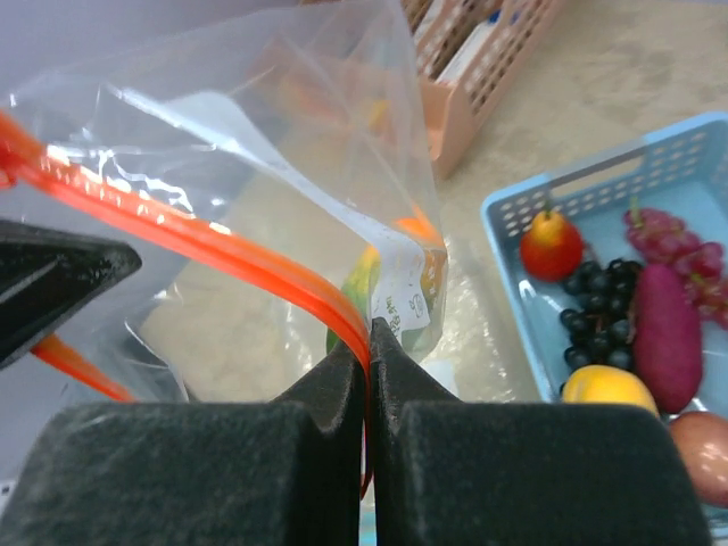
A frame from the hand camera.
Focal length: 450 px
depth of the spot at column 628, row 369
About 35.3 centimeters
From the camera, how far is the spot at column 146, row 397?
About 59.2 centimeters
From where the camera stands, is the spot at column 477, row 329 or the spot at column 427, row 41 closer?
The spot at column 477, row 329
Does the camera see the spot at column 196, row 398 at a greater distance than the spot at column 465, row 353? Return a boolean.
True
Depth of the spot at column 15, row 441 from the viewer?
About 62.8 centimeters
